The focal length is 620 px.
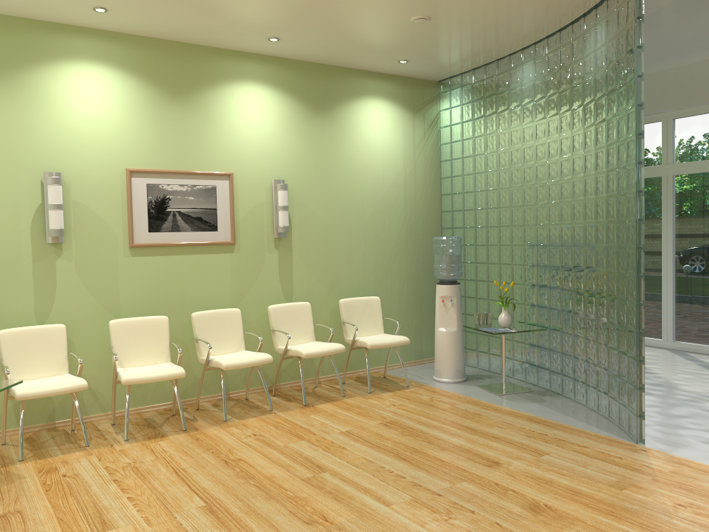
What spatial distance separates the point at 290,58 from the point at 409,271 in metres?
2.69

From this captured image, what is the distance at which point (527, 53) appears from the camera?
20.2ft

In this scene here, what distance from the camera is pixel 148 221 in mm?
5588

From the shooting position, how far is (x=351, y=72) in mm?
6748

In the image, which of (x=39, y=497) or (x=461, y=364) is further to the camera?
(x=461, y=364)

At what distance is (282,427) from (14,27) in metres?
3.85

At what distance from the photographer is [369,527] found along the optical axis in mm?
3294

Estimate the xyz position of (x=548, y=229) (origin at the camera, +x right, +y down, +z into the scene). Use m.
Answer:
(1.84, -0.35, 5.92)

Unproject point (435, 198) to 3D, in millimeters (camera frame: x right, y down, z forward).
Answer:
(963, -811, 7456)

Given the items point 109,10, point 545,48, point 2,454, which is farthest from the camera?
point 545,48

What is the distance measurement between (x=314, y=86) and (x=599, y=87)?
2.84m

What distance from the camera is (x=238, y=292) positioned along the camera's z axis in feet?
20.0

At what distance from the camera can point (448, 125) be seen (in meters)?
7.32

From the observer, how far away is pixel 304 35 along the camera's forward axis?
5.62m

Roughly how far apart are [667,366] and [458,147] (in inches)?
133

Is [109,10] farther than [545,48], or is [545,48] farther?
[545,48]

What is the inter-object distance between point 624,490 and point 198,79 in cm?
482

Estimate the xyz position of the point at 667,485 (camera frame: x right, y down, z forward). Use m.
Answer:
(1.87, 1.31, 3.73)

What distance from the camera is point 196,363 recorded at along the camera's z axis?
5.87 meters

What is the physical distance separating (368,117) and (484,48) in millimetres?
1443

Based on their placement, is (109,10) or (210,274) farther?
(210,274)

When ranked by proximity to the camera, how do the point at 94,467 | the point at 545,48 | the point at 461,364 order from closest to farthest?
the point at 94,467 → the point at 545,48 → the point at 461,364

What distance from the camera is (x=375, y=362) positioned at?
7034mm
